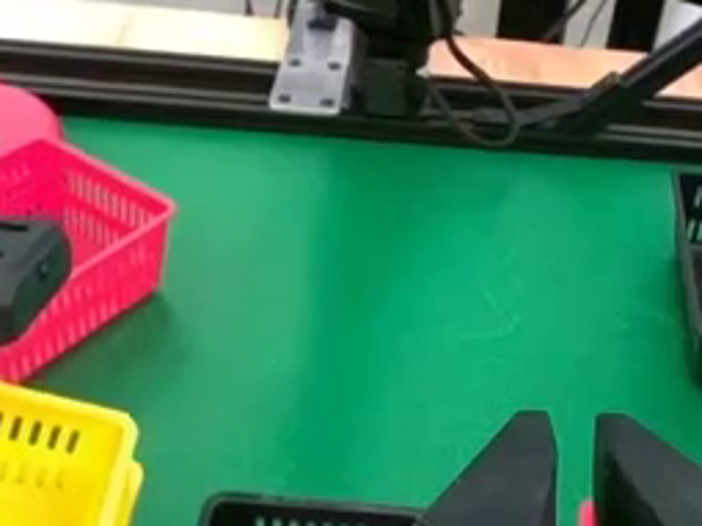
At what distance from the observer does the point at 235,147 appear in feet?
2.08

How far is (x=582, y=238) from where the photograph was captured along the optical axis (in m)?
0.56

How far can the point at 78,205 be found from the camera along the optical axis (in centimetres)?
54.6

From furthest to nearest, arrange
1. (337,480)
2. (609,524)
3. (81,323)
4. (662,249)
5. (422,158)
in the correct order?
(422,158) → (662,249) → (81,323) → (337,480) → (609,524)

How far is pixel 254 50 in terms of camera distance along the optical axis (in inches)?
28.33

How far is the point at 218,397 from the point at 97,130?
10.15 inches

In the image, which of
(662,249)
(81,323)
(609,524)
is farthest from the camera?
(662,249)

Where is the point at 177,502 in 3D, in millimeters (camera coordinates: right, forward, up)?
(-78, 422, -110)

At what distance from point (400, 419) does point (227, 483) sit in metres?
0.09

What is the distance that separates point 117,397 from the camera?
47.0 cm

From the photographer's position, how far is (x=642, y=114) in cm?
65.6

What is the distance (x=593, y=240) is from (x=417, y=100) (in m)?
0.17

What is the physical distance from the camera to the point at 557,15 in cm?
87.7

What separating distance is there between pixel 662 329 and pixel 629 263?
60 millimetres

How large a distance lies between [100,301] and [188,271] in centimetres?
6.2

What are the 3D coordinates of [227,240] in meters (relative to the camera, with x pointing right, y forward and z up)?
(-0.072, 0.561, 0.013)

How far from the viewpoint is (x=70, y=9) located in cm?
76.9

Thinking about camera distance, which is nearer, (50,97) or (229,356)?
(229,356)

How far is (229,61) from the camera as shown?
0.69 m

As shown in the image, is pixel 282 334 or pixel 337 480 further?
pixel 282 334

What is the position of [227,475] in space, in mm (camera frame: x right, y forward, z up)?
(-57, 433, -101)

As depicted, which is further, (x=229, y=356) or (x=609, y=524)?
(x=229, y=356)

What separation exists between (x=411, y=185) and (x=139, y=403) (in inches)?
9.28
